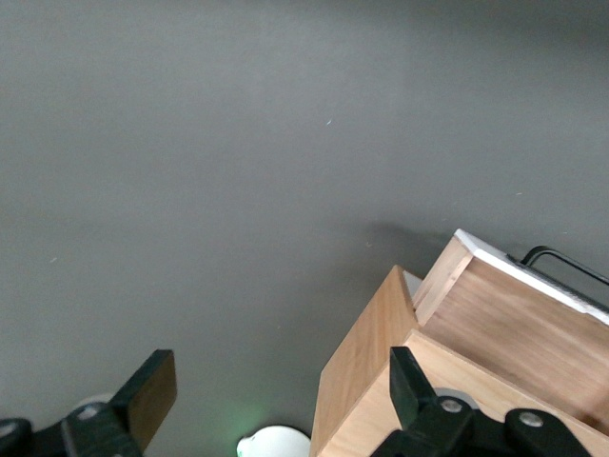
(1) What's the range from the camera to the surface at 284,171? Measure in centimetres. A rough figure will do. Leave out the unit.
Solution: 59
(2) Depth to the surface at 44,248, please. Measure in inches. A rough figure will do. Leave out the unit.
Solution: 27
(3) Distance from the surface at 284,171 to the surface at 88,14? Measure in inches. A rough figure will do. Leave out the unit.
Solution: 15
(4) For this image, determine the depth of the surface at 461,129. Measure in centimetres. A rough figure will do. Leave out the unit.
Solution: 54
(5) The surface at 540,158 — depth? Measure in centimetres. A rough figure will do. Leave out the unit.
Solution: 54
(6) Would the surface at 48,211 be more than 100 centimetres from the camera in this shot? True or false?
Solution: False.
